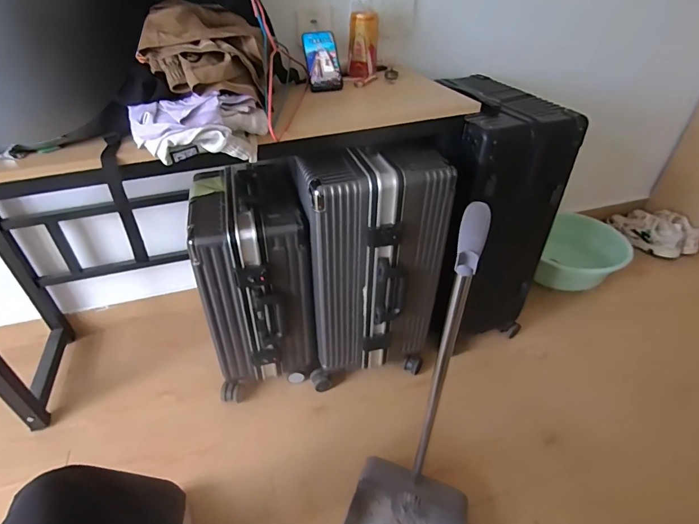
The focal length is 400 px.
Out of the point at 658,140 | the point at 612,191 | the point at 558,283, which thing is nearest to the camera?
the point at 558,283

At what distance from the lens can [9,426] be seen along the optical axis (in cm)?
95.6

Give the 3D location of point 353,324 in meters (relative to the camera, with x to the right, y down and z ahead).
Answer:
(0.006, 0.157, 0.992)

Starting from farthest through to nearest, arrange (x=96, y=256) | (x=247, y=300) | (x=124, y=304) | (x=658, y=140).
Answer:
(x=658, y=140) → (x=124, y=304) → (x=96, y=256) → (x=247, y=300)

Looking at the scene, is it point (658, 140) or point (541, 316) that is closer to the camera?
point (541, 316)

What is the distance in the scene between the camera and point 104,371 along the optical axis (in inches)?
46.70

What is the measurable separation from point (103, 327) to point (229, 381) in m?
0.503

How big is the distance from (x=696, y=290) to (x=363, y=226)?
129.0 cm

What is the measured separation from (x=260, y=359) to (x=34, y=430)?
62.1 centimetres

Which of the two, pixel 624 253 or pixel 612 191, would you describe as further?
pixel 612 191

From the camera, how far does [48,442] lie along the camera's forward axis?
3.110 ft

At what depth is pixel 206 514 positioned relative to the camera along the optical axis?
891 mm

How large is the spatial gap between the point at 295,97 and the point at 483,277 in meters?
0.678

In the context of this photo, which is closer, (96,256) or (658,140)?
(96,256)

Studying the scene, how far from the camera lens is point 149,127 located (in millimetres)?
616

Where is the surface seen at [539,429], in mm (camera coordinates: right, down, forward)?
(508, 456, 1138)

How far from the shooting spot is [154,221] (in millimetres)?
1140

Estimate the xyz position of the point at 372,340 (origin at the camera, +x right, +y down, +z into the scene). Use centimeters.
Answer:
(5.4, 20.2, 103.8)

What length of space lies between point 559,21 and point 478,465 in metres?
1.977

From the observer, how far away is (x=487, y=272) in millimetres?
1105

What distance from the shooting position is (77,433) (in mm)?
973

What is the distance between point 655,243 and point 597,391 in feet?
2.643

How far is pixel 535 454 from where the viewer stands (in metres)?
1.109
